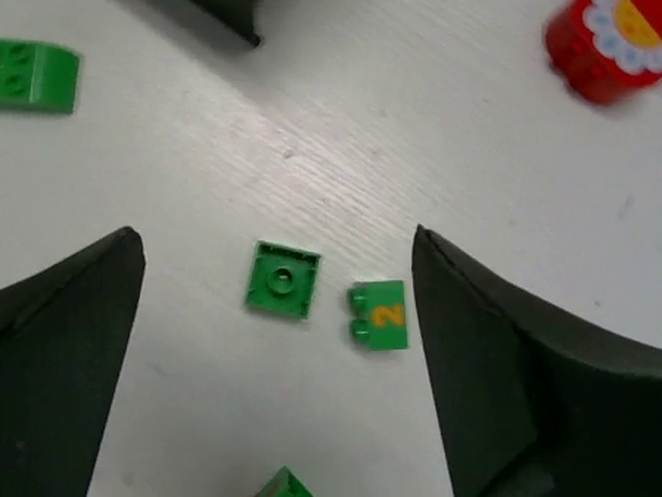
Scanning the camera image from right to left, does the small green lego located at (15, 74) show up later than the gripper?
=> yes
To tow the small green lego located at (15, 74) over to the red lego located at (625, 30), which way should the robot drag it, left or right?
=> right
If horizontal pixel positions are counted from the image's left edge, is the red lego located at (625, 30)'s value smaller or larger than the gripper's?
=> larger
